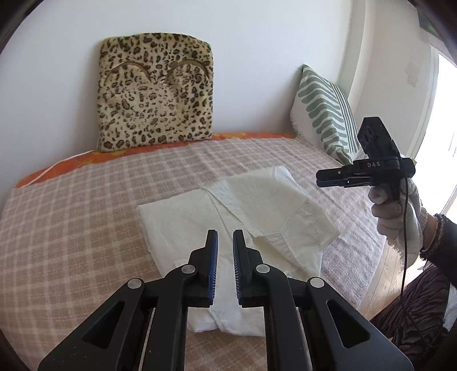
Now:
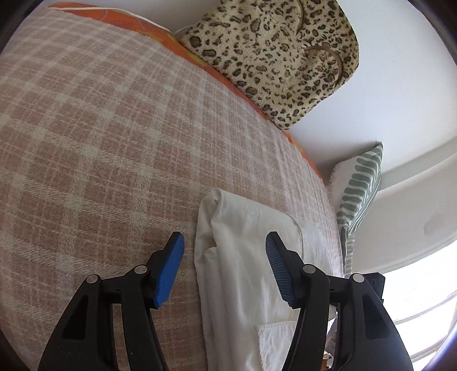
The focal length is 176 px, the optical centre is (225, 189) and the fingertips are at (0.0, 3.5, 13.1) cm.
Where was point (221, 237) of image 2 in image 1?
[148, 229]
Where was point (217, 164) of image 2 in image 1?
[148, 199]
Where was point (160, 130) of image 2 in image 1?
[111, 206]
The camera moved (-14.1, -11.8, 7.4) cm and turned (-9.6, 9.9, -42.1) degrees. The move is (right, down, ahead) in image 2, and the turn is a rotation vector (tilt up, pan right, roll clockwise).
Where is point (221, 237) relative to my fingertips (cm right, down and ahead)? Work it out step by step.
Same point in image 1: (148, 229)
Lens distortion: small
Corrected for the turn = (148, 229) rotated by (9.6, -9.9, 42.1) degrees = (113, 124)
Parallax in y = 124 - 237 = -113 px
Pixels from centre = 124 - 189 = -65 px
Depth = (focal length * move down - pixels from centre * move ahead) / parallax = (176 * (-11.8) - (-65) * 7.4) / (-113) = (-2076.8 - (-481)) / (-113) = -1595.8 / (-113) = 14.1 cm
Right of the camera = (x - centre x) * depth / focal length = (221 - 225) * 14.1 / 176 = -0.3 cm
Down from the camera = (y - centre y) * depth / focal length = (237 - 189) * 14.1 / 176 = 3.8 cm
From the fingertips = (right, down, depth) - fingertips = (-0.3, 3.8, 14.1) - (0.0, 3.5, 13.1) = (-0.3, 0.3, 1.0) cm
Between the fingers? maybe
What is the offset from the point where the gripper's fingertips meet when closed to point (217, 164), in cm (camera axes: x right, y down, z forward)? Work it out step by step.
Same point in image 1: (148, 199)
Lens distortion: too large to triangulate
Depth ~ 19.9 cm
Right of the camera = (x - centre x) * depth / focal length = (217 - 225) * 19.9 / 176 = -0.9 cm
Down from the camera = (y - centre y) * depth / focal length = (164 - 189) * 19.9 / 176 = -2.8 cm
From the fingertips = (right, down, depth) - fingertips = (-0.9, -2.8, 19.9) - (0.0, 3.5, 13.1) = (-0.9, -6.3, 6.8) cm
Between the fingers? no
